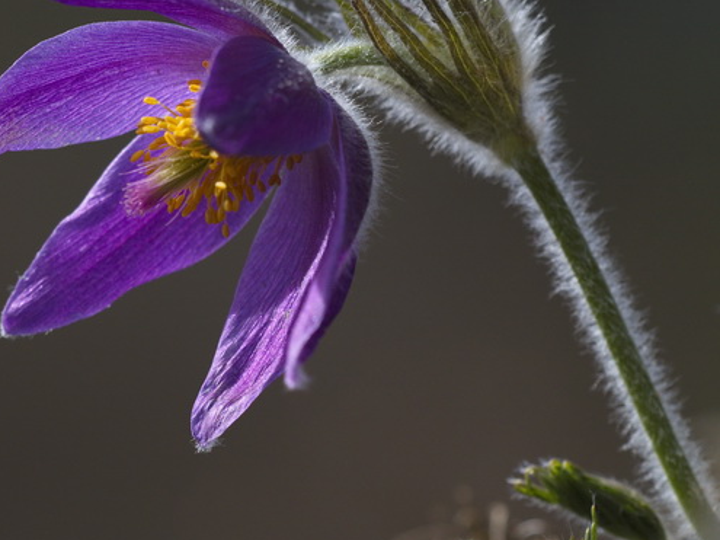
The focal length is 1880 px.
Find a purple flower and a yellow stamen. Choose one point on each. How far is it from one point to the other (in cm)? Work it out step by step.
Purple flower: at (184, 169), depth ≈ 20.9 cm
Yellow stamen: at (200, 165), depth ≈ 20.9 cm
Difference in the image plane ≈ 0.2 cm
Depth difference = 20.9 - 20.9 = 0.0 cm
Total distance = sqrt(difference in the image plane^2 + depth difference^2) = sqrt(0.2^2 + 0.0^2) = 0.2 cm
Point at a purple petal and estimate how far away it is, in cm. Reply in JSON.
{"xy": [288, 278], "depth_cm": 20.0}
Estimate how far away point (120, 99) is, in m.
0.207
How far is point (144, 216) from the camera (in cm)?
21.1
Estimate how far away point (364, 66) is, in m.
0.198
